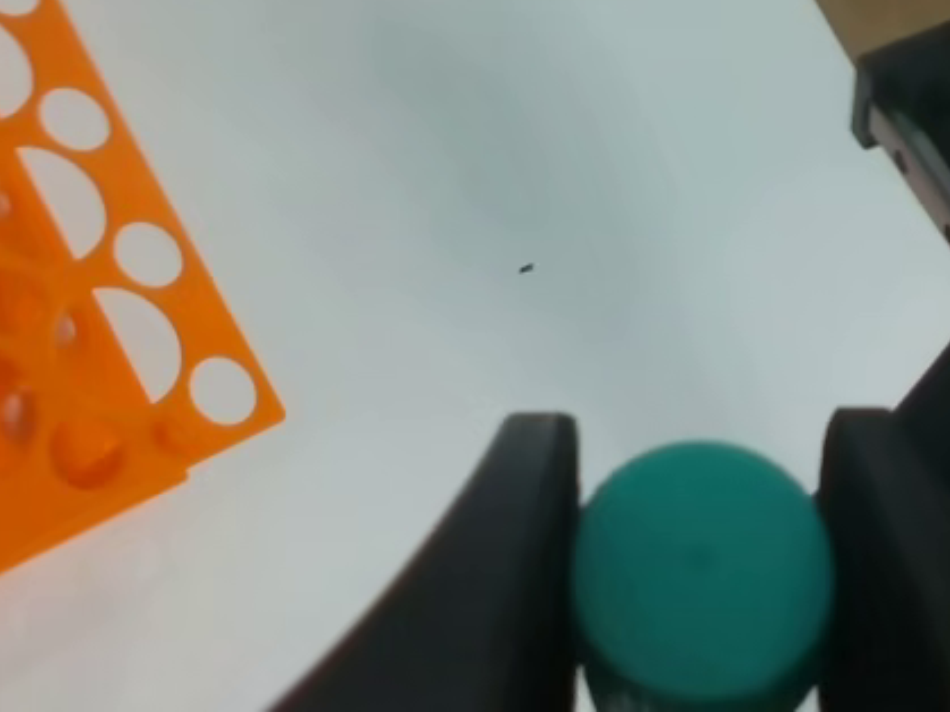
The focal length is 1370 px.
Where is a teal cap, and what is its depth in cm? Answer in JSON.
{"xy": [701, 554], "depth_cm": 10.8}
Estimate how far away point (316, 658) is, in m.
0.36
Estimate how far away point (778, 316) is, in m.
0.59
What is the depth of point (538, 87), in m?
0.54
